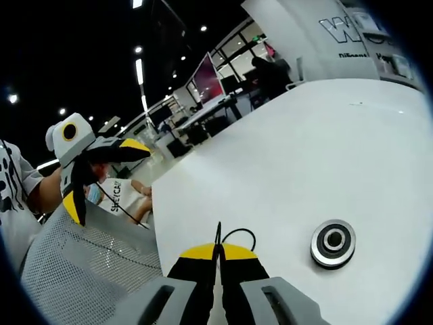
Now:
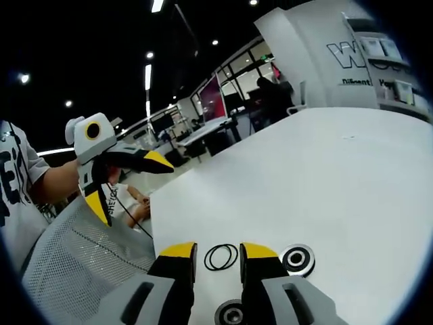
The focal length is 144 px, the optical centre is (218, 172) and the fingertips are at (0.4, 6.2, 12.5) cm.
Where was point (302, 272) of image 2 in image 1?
[342, 258]
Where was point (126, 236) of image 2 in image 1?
[126, 233]
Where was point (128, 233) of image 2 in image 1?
[127, 229]
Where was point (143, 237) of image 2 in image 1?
[145, 232]
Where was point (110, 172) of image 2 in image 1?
[97, 171]
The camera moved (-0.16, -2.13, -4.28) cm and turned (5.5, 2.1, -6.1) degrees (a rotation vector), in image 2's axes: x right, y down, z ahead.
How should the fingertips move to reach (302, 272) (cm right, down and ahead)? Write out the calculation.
Match in image 1: (342, 258)
Lens distortion: too large to triangulate
Estimated depth ~ 9.9 cm
Right of the camera ~ 8.5 cm
Down from the camera ~ 10.0 cm
From the fingertips = (right, down, depth) - fingertips = (8.5, 10.0, 9.9) - (0.4, 6.2, 12.5) = (8.1, 3.8, -2.6) cm
Would closing now pinch that exact spot? no
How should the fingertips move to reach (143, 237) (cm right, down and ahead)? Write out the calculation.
Match in image 1: (145, 232)
Lens distortion: large, but it has little effect on this depth
Corrected for the turn = (145, 232) rotated by (-5.5, -2.1, 6.1) degrees = (128, 241)
Parallax in x = 128 - 143 = -15 px
Pixels from centre = 128 - 218 = -90 px
Depth = (focal length * move right - pixels from centre * move ahead) / parallax = (144 * (-0.16) - (-90) * (-4.28)) / (-15) = (-23.04 - 385.2) / (-15) = -408.24 / (-15) = 27.2 cm
Right of the camera ~ -17.1 cm
Down from the camera ~ 14.9 cm
From the fingertips = (right, down, depth) - fingertips = (-17.1, 14.9, 27.2) - (0.4, 6.2, 12.5) = (-17.5, 8.7, 14.7) cm
Would closing now pinch that exact spot? no
